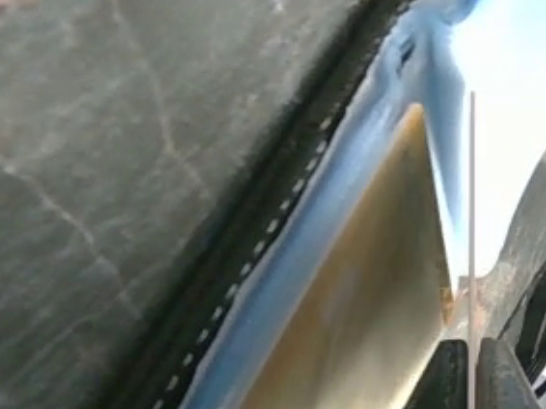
Please report the distance between the lens and the spot at pixel x=361, y=159. I need it in cm. Digits only.
Answer: 11.7
Is the spot at pixel x=87, y=103 nearer the camera than the spot at pixel x=263, y=271 is?
Answer: Yes
From this vantage point, how far off is the spot at pixel x=242, y=269? I need it in cm. Digits only.
Answer: 10.2
Is the spot at pixel x=234, y=257 or the spot at pixel x=537, y=213 the nearer one?
Answer: spot at pixel x=234, y=257
What's the distance from my viewpoint to the spot at pixel x=305, y=163? I need it in cm. Digits only.
Answer: 10.7
